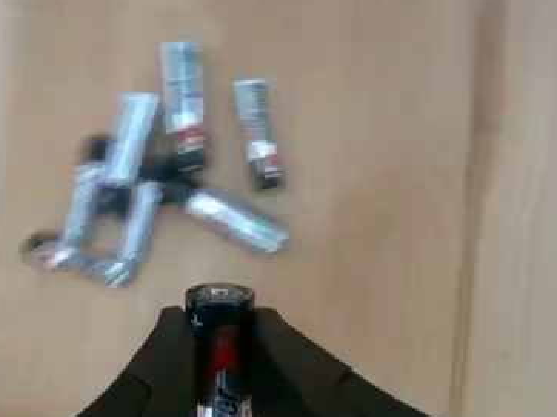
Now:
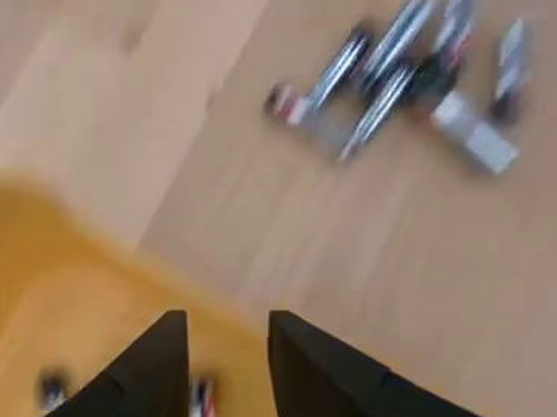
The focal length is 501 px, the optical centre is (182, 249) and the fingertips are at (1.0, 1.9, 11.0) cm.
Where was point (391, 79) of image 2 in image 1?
[140, 185]
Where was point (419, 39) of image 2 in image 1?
[152, 139]
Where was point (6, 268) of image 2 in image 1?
out of view
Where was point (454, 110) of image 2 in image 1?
[211, 201]
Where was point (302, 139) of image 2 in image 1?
[81, 270]
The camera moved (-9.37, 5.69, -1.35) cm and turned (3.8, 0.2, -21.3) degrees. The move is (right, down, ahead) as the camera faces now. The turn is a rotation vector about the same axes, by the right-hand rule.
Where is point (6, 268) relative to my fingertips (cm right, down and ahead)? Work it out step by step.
In image 1: out of view, so can't triangulate
Depth by eye ≈ 19.5 cm
Right of the camera = (x − centre x) × depth ÷ focal length = (6 − 182) × 19.5 ÷ 501 = -6.9 cm
Down from the camera = (y − centre y) × depth ÷ focal length = (268 − 249) × 19.5 ÷ 501 = 0.7 cm
Offset = (right, down, depth) − fingertips = (-6.9, 0.7, 19.5) − (1.0, 1.9, 11.0) = (-7.9, -1.2, 8.5) cm
Between the fingers? no
